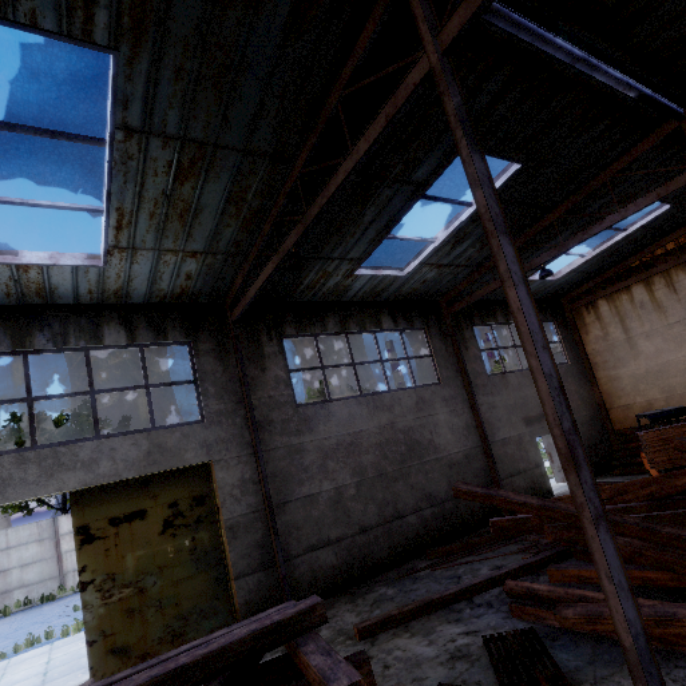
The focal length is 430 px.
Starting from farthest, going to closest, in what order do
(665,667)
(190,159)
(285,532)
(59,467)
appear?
(285,532)
(59,467)
(190,159)
(665,667)

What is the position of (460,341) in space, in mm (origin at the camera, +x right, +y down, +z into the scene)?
(4304, 1, 15715)

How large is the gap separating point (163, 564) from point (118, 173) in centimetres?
767

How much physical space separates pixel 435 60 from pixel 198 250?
604 cm

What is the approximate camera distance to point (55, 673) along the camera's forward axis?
32.0 feet

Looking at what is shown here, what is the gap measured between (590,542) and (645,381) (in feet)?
56.9

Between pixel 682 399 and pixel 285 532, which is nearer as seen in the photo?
pixel 285 532

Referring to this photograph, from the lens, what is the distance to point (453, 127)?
4.68 m

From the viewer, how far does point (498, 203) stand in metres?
4.53

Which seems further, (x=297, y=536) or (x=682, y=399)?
(x=682, y=399)

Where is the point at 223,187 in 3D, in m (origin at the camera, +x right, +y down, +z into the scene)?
(-2.12, -2.73, 7.80)

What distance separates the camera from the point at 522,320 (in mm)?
4092

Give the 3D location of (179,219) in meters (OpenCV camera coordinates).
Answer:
(-3.06, -2.28, 8.20)

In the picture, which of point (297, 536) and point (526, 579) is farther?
point (297, 536)

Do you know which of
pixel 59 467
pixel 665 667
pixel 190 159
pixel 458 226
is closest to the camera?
pixel 665 667

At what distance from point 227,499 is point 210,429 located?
1681mm

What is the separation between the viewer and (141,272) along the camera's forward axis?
30.4ft

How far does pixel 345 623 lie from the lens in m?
8.37

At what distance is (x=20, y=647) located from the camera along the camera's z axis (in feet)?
40.3

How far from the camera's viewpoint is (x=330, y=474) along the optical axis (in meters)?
11.3

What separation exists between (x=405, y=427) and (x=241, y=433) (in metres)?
5.20

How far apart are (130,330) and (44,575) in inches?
720

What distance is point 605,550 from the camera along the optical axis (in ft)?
11.8
